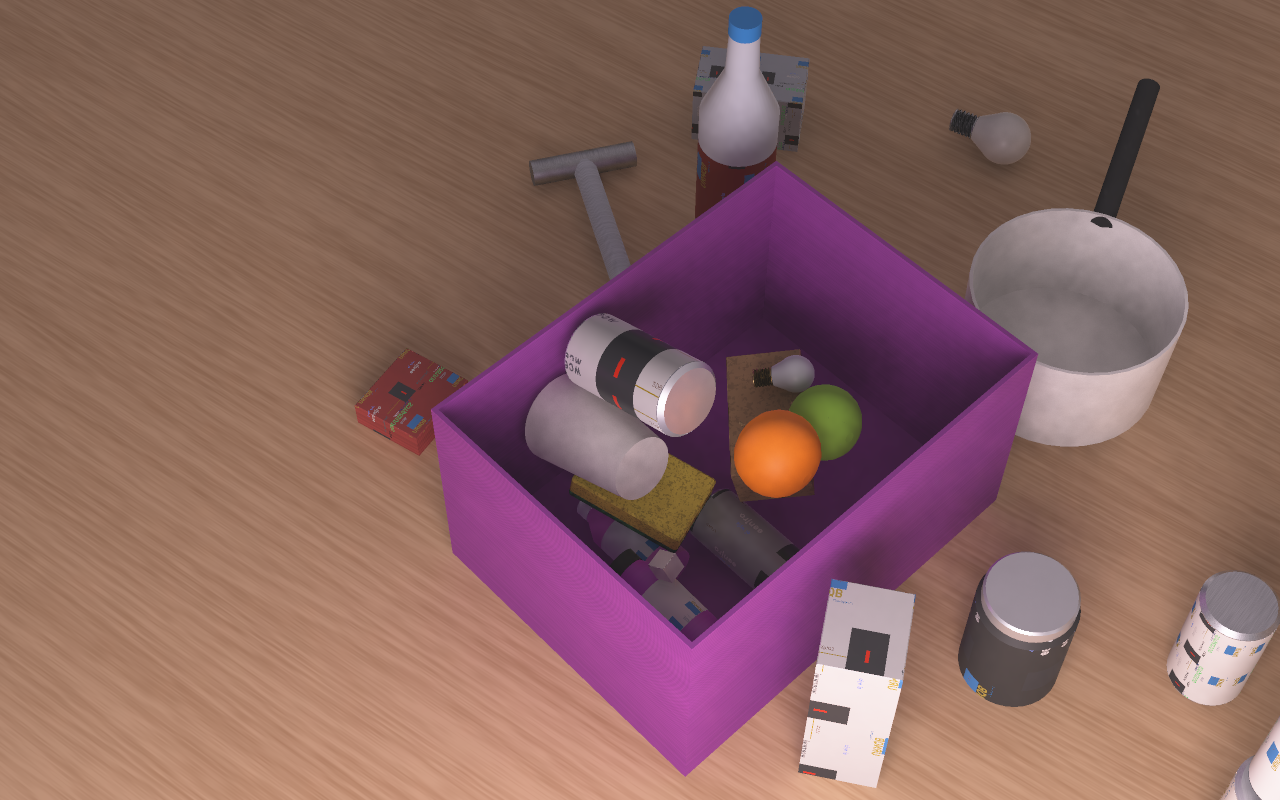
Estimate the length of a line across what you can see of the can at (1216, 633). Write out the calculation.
Actual size ≈ 6.5 cm
Endpoints: (1187, 617), (1259, 658)
Apparent size = sqrt((1259 - 1187)^2 + (658 - 617)^2) = 83 px
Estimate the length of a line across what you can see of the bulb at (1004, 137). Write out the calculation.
Actual size ≈ 7.2 cm
Endpoints: (961, 134), (1030, 140)
Apparent size = sqrt((1030 - 961)^2 + (140 - 134)^2) = 69 px
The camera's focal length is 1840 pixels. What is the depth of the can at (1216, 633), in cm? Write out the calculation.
Depth = focal length * actual size / apparent size = 1840 * 6.5 / 83 = 144.1 cm
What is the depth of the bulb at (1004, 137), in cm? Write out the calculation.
Depth = focal length * actual size / apparent size = 1840 * 7.2 / 69 = 192.0 cm
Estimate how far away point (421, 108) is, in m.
1.988
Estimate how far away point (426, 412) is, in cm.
171.3
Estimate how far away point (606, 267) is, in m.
1.836
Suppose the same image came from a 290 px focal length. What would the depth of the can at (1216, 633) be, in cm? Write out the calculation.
Depth = focal length * actual size / apparent size = 290 * 6.5 / 83 = 22.7 cm
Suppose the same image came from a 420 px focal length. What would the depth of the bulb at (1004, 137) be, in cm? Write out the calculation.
Depth = focal length * actual size / apparent size = 420 * 7.2 / 69 = 43.8 cm
